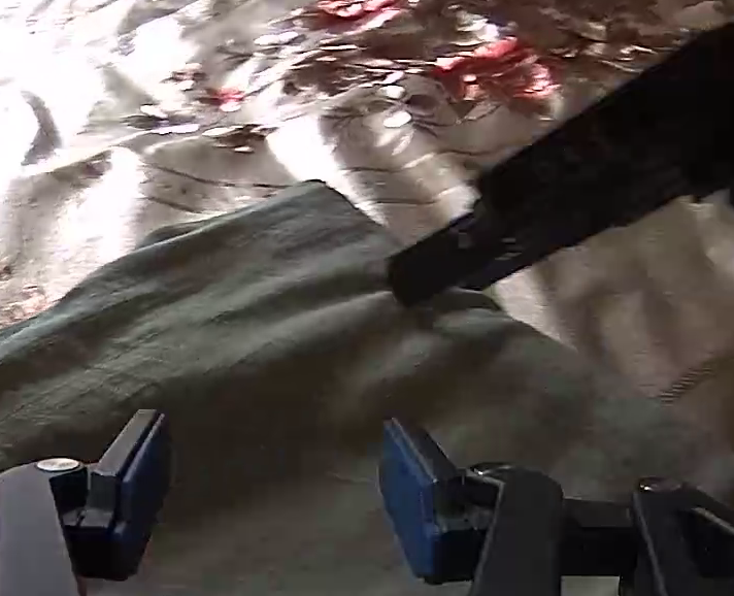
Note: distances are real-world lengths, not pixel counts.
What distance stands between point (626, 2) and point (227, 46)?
0.333m

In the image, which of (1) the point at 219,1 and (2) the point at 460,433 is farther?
(1) the point at 219,1

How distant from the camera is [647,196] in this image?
0.195 metres

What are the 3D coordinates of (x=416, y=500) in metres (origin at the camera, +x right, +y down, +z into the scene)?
(0.008, 0.030, 0.110)

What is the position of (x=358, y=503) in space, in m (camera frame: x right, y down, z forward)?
(-0.002, 0.058, 0.211)

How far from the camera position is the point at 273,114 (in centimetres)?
45.8

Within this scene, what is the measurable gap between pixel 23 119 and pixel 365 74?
0.226 m

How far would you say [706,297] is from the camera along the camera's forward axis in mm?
322

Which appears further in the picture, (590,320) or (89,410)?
(590,320)

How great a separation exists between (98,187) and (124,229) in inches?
1.70

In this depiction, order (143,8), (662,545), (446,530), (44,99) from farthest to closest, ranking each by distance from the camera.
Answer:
(143,8)
(44,99)
(446,530)
(662,545)

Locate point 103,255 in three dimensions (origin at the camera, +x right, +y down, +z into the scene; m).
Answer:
(-0.120, -0.019, 0.336)

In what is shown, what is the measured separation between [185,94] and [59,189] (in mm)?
144

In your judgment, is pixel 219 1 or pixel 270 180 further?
pixel 219 1

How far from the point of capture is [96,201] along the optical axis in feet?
1.204

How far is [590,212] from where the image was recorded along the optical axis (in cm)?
20.4

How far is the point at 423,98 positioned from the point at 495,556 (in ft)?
1.323

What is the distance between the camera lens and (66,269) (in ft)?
1.070

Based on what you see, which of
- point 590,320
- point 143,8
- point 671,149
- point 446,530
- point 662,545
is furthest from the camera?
point 143,8

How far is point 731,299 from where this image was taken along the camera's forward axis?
0.320m

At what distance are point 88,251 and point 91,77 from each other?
227 mm

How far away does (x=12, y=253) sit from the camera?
0.333 m

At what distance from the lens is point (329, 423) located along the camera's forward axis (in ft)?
0.745
